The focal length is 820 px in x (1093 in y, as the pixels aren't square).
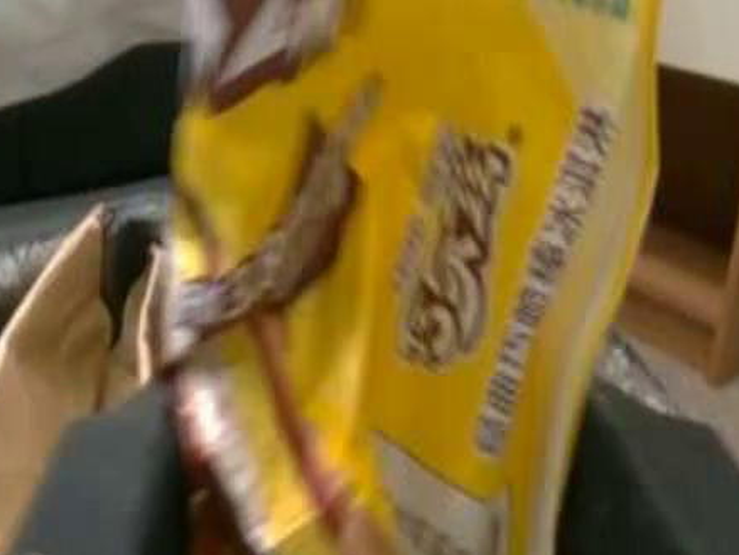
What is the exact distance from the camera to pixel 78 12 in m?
0.77

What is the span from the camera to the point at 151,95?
2.850 ft

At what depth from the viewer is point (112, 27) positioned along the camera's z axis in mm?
803

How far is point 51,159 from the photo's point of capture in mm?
815

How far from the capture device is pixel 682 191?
4.851 feet

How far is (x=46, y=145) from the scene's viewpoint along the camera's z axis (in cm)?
80.6

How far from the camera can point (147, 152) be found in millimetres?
884

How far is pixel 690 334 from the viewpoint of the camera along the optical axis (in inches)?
45.92

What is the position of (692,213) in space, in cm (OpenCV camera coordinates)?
(53.3, -7.7, 143.2)

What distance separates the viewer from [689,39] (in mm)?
1065
